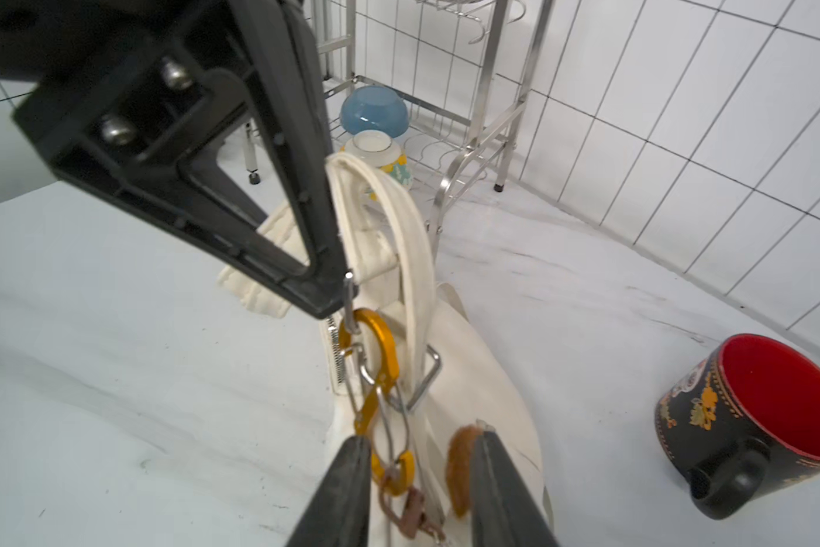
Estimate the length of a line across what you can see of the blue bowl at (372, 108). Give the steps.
Physical size ≈ 10.3 cm
Edges: (341, 108), (407, 113)
Size in pixels = √((407 − 341)² + (113 − 108)²) = 66 px
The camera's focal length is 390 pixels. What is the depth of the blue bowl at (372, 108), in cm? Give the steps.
Distance from the camera = focal length × physical size / size in pixels = 390 × 10.3 / 66 = 60.9 cm
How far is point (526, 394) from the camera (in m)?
0.418
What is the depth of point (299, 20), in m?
0.104
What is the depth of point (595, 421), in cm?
40.5
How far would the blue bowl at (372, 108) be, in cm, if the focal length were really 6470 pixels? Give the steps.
Distance from the camera = focal length × physical size / size in pixels = 6470 × 10.3 / 66 = 1009.7 cm
